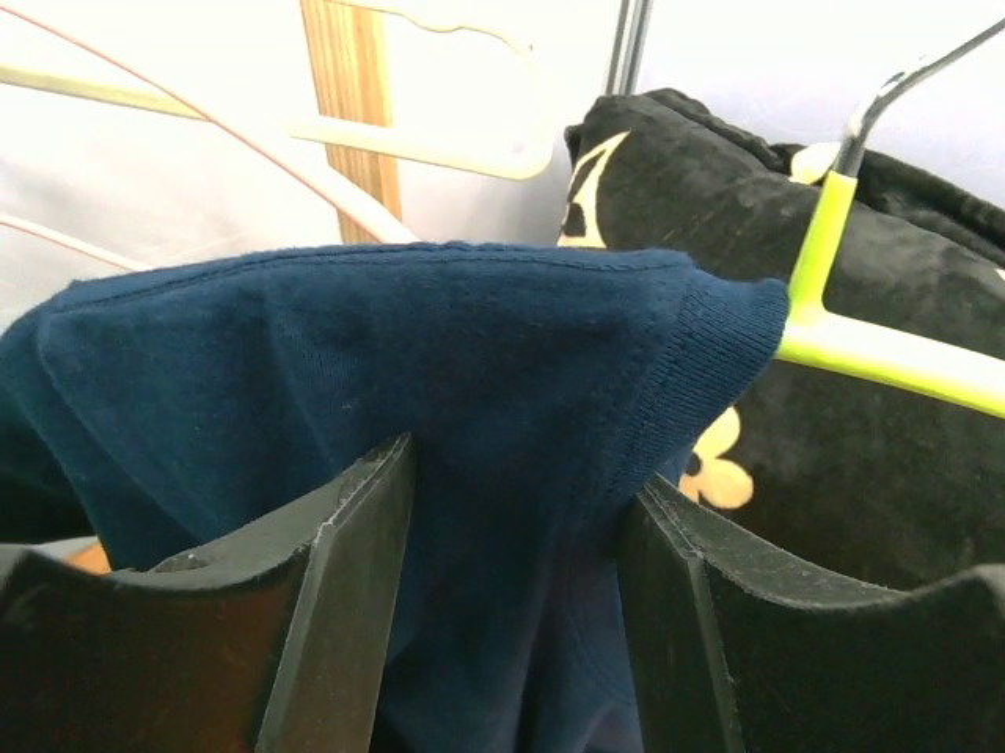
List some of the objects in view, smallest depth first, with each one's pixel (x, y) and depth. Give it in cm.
green clothes hanger: [818, 338]; 9.3 cm
beige plastic clothes hanger: [330, 185]; 19.7 cm
beige plastic clothes hanger: [536, 154]; 26.5 cm
black floral pillow: [891, 487]; 39.7 cm

